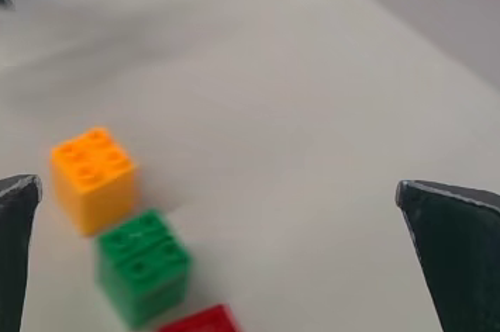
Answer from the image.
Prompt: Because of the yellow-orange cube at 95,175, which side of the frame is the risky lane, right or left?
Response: Left

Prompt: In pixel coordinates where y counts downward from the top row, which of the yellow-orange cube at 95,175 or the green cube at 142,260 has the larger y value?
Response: The green cube

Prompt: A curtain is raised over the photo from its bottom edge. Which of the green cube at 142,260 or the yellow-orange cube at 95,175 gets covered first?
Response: The green cube

